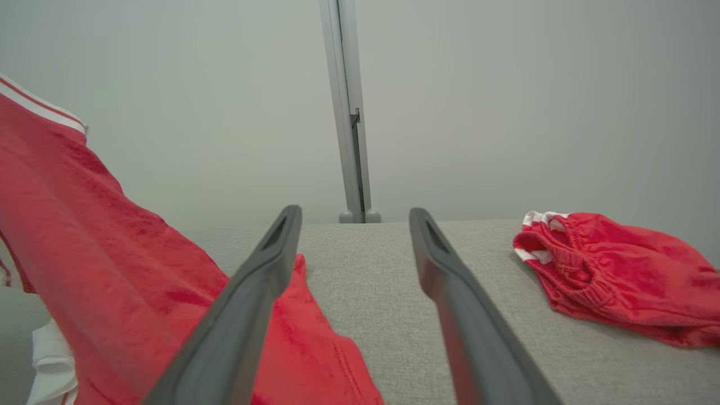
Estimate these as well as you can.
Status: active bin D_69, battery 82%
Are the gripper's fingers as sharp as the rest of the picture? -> No, the gripper's fingers look blurry compared with the background.
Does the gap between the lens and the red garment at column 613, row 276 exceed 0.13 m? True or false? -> True.
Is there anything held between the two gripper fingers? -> No, the fingers are open with nothing held between them.
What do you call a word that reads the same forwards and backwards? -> A palindrome
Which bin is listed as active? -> The active bin is D_69.
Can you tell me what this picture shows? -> Two gray gripper fingers reach over a gray textured surface with red fabric on the left and a bunched red garment with white trim on the right, in front of a pale wall with a metal post.
